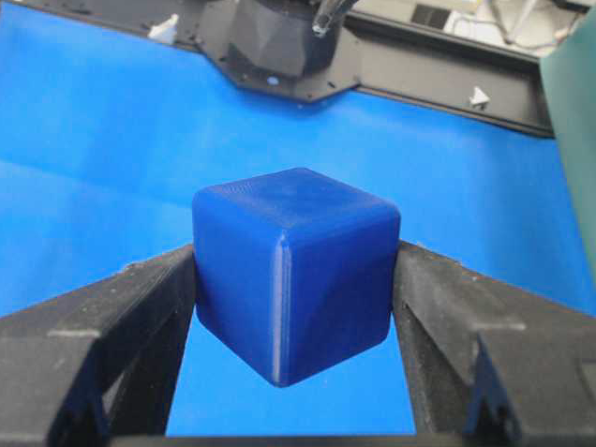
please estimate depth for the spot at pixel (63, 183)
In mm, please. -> 545 mm
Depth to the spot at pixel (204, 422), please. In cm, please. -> 44.0 cm
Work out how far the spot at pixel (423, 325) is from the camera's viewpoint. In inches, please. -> 4.6 in
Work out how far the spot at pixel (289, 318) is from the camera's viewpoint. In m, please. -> 0.127 m
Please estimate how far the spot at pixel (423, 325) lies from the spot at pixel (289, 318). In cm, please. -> 2.8 cm
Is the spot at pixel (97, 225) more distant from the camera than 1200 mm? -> nope
